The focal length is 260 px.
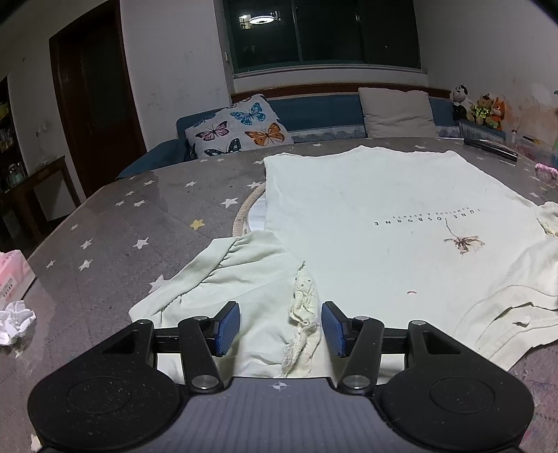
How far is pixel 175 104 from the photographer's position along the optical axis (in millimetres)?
1728

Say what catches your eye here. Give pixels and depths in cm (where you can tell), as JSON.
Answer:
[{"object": "butterfly-print pillow", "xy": [241, 129], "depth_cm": 150.9}, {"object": "beige pillow", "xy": [398, 112], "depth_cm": 156.3}, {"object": "dark remote", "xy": [492, 148], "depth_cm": 45.8}, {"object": "pale white T-shirt", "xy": [384, 216], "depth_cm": 27.2}, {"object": "tissue pack", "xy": [14, 275]}, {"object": "grey star-patterned bed cover", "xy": [140, 216], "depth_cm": 35.9}]

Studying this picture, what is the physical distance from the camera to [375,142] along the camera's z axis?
53.4cm

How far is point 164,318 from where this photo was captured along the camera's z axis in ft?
0.555

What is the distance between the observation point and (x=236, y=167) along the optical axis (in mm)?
480

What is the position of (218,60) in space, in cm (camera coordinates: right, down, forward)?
(-48.0, -140.4, 156.5)

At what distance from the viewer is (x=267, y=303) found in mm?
170

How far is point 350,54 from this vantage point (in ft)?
6.939

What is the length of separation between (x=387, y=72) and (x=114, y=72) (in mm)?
2628

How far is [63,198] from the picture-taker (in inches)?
80.08

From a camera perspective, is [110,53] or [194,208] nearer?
[194,208]

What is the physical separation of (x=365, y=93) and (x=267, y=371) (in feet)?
6.391

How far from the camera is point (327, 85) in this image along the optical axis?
1.956m

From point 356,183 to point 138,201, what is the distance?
14.81 inches

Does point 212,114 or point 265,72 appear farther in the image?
point 265,72

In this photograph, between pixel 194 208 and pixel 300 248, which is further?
pixel 194 208

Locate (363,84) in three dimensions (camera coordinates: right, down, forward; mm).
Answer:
(794, -1545, 2060)

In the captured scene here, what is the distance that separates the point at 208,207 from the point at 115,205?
0.242 metres
